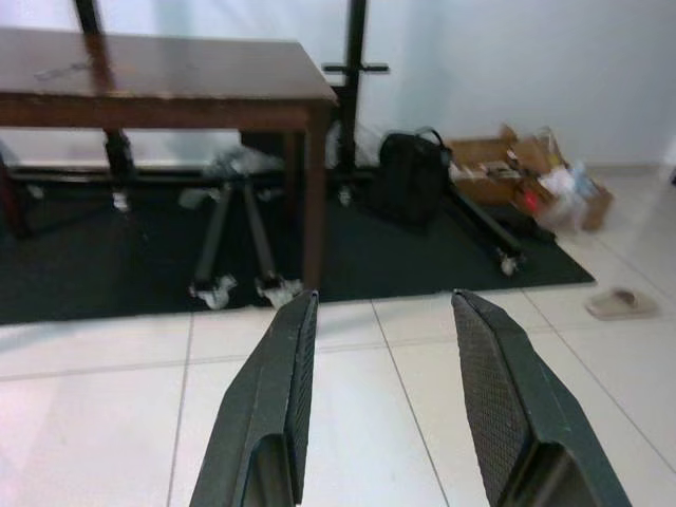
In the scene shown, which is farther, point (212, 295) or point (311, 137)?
point (212, 295)

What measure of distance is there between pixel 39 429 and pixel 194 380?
316 mm

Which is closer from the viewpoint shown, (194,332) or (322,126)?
(322,126)

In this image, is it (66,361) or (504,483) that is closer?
(504,483)

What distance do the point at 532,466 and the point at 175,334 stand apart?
1.167 metres

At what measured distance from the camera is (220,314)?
1.198m

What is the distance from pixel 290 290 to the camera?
1199 mm

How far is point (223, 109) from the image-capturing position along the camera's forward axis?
80.5 centimetres

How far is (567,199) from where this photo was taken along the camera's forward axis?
155.7 cm

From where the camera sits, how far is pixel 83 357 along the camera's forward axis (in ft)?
3.426

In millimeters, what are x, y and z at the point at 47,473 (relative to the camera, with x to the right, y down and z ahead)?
(-562, 435, 828)

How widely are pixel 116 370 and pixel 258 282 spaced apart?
40.1 centimetres

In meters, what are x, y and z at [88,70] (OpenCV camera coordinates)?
(-0.506, -0.363, 0.865)

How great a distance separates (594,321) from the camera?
1.250 meters

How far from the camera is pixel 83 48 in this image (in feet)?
3.286

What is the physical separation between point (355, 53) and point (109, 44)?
77.2 centimetres

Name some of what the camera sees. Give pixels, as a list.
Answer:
- pale slipper (622, 304)
- black mat (424, 259)
- black backpack (412, 174)
- dark brown wooden bench (158, 74)

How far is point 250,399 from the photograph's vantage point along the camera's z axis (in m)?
0.072
